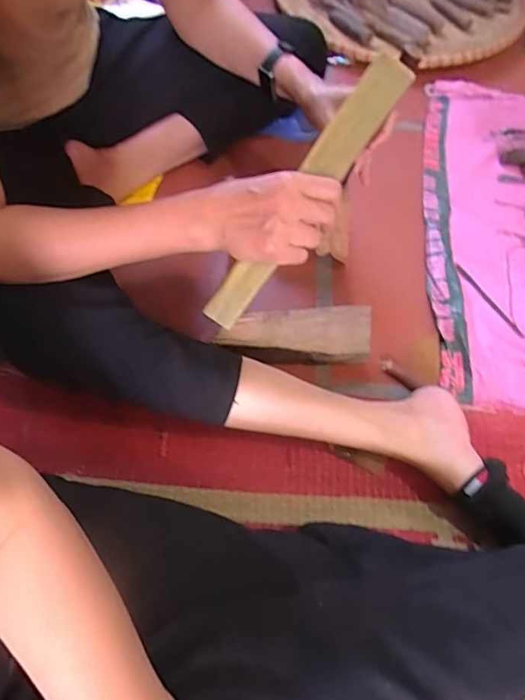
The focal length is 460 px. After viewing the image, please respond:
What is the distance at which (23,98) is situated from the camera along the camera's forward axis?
0.56 m

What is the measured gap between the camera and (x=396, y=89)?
1.425 ft

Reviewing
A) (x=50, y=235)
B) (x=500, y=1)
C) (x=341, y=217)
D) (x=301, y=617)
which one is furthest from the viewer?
(x=500, y=1)

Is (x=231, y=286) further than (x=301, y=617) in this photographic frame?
Yes

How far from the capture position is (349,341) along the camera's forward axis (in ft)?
1.88

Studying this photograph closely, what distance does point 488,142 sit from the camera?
808 millimetres

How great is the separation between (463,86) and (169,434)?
30.91 inches

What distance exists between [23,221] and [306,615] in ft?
1.34

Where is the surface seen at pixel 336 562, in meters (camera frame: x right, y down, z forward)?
(0.065, 0.189, 0.399)

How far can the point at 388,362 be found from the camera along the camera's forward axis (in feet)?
1.95

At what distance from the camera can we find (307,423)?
50.0 cm

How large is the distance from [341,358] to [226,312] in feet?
0.63

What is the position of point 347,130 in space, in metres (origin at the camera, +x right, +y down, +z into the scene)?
(0.077, -0.198, 0.441)

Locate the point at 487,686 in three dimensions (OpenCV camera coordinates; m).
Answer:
(0.162, 0.244, 0.322)

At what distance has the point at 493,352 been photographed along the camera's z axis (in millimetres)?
613

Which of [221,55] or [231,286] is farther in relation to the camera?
[221,55]

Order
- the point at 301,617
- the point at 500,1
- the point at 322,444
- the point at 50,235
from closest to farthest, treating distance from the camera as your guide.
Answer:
the point at 301,617
the point at 50,235
the point at 322,444
the point at 500,1

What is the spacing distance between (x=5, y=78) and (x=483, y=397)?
2.161 ft

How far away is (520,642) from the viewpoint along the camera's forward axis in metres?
0.33

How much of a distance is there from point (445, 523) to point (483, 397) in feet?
0.55

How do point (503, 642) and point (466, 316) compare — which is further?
point (466, 316)

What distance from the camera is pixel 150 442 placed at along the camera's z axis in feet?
1.77

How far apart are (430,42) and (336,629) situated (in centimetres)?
99.9
